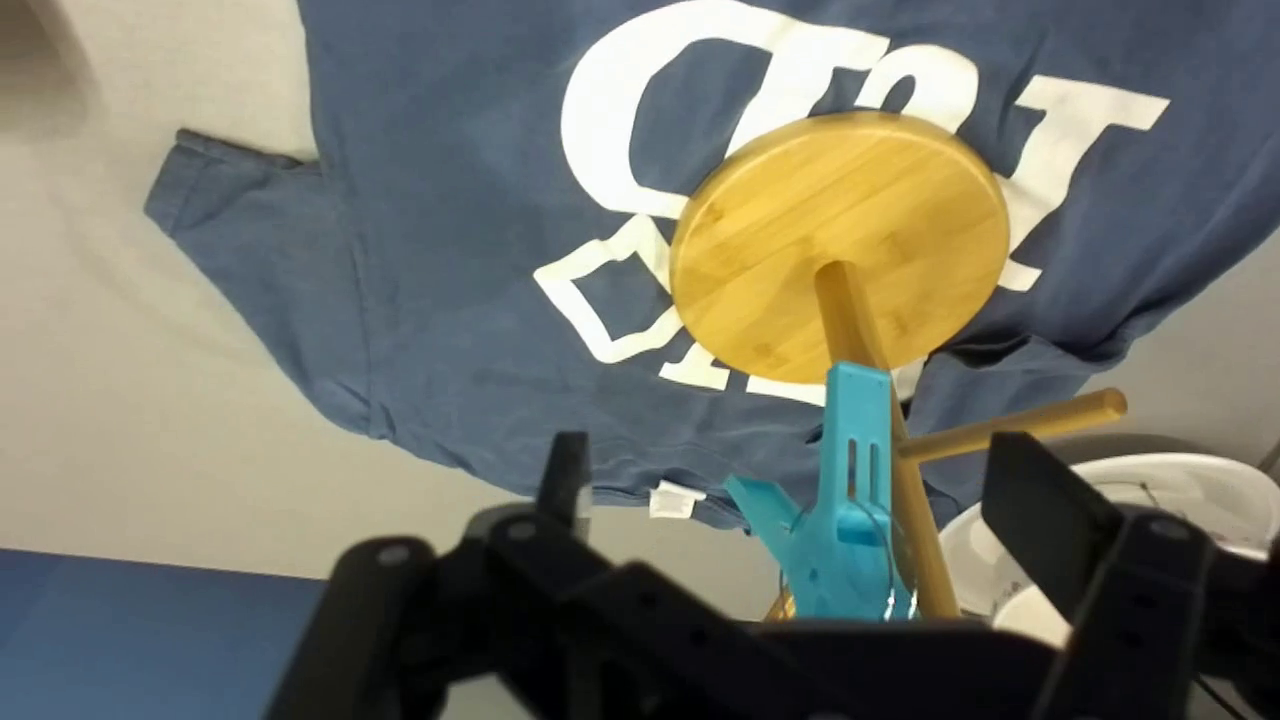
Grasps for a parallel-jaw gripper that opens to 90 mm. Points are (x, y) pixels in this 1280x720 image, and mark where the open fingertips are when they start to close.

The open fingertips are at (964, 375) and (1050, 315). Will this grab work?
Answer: Yes

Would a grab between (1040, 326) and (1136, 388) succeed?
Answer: No

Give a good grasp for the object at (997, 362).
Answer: [[985, 322], [1085, 384]]

